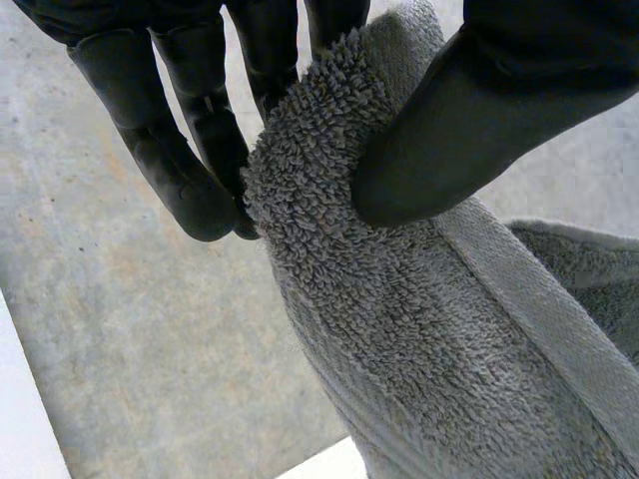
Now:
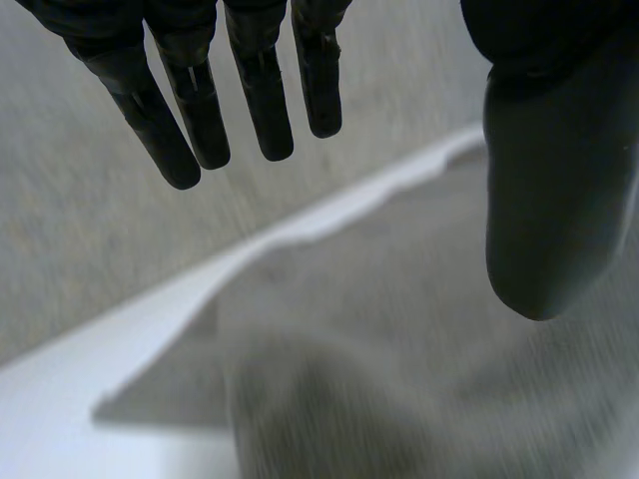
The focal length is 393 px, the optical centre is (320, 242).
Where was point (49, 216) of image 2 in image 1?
[256, 369]
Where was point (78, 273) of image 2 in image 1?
[274, 423]
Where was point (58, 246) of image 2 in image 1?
[260, 397]
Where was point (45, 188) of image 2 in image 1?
[254, 344]
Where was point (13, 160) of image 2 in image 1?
[234, 321]
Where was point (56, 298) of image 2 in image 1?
[255, 447]
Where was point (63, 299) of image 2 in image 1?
[261, 448]
